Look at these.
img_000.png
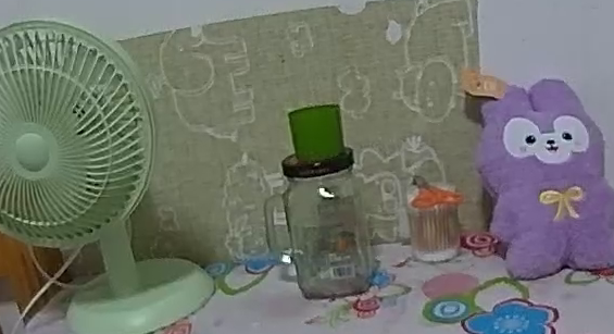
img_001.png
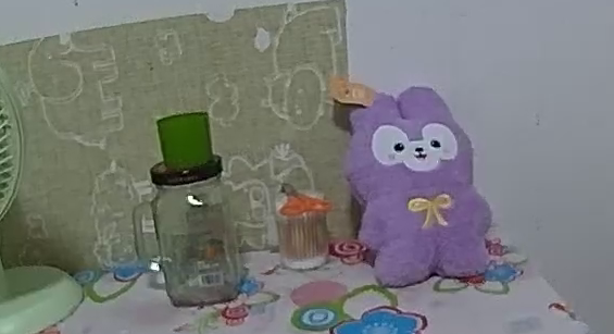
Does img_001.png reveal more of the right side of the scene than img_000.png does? yes
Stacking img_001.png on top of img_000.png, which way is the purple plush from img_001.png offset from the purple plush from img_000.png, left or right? left
